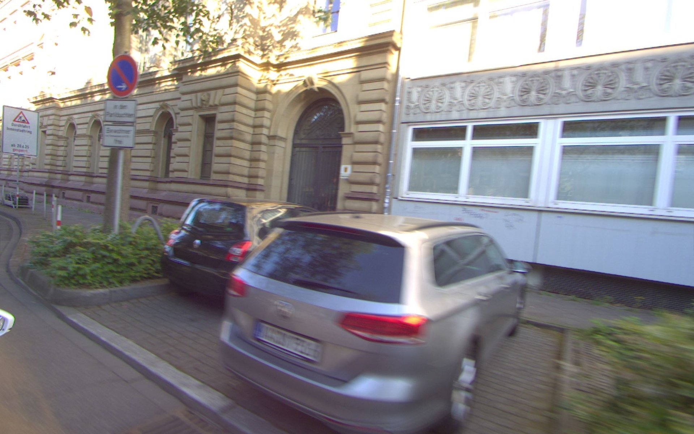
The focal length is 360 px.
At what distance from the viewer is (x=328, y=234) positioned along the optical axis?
8.19 feet

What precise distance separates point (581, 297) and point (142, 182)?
15.8 metres

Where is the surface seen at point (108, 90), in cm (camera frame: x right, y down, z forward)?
(-344, -188, 512)

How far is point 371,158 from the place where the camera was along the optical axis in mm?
9582

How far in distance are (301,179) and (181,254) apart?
9256 millimetres

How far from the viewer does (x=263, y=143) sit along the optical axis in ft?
38.6

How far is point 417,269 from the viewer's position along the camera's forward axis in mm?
2183

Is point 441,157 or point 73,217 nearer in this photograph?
point 441,157

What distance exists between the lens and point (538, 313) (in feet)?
19.3

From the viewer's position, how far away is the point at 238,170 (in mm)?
11625

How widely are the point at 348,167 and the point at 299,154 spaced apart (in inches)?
105

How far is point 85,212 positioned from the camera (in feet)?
55.5

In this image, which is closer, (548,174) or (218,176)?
(548,174)

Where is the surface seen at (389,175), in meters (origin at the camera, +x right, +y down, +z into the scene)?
(1.08, -1.29, 9.43)

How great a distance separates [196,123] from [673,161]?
1306cm

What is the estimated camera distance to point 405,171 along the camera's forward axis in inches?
372

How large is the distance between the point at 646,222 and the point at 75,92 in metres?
23.7

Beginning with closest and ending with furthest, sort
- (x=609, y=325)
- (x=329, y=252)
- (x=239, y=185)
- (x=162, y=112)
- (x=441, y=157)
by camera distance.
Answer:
(x=329, y=252) < (x=609, y=325) < (x=441, y=157) < (x=239, y=185) < (x=162, y=112)

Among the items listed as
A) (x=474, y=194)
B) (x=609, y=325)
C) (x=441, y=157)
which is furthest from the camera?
(x=441, y=157)

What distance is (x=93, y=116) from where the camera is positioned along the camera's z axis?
17.4 m

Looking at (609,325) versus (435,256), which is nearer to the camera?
(435,256)

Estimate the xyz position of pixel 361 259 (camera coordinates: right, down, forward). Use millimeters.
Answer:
(77, 189, 2176)

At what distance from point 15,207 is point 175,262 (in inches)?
644
